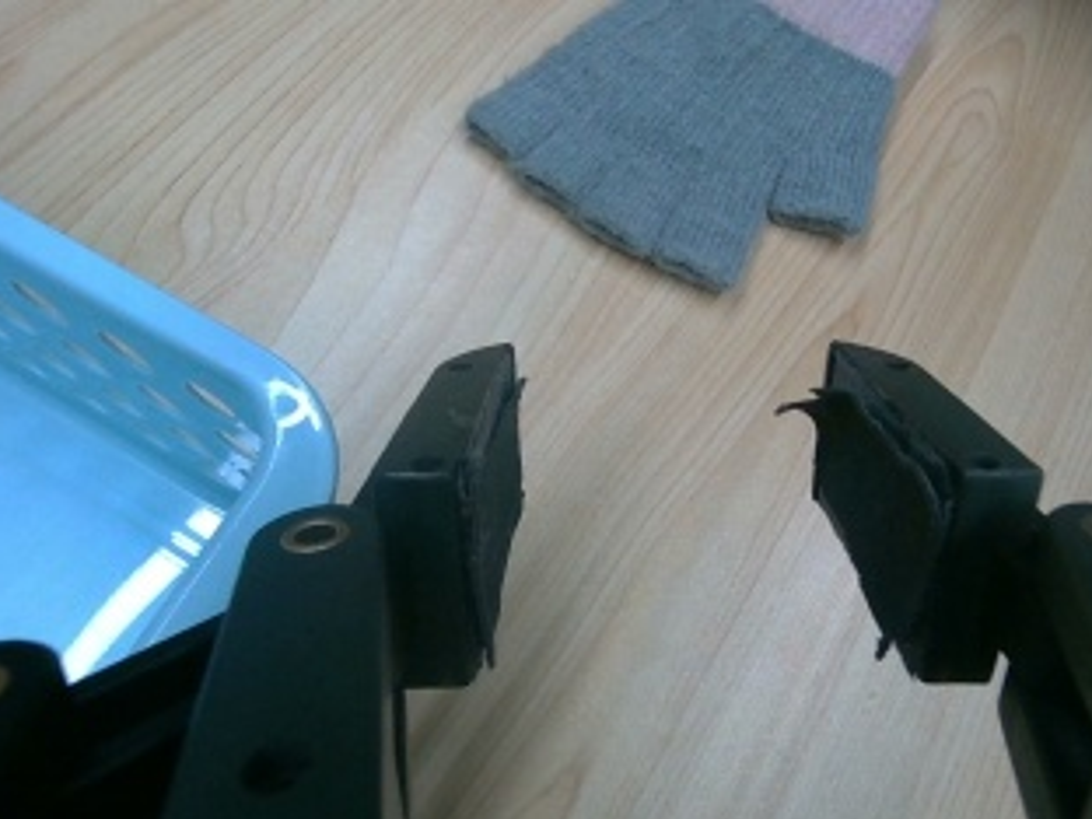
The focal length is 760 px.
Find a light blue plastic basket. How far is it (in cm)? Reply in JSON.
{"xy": [106, 435], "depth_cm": 16.7}
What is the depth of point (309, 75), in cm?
22.2
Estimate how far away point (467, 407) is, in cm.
9.1
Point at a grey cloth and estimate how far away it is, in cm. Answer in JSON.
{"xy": [687, 124], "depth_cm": 23.1}
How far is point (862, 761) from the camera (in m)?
0.169
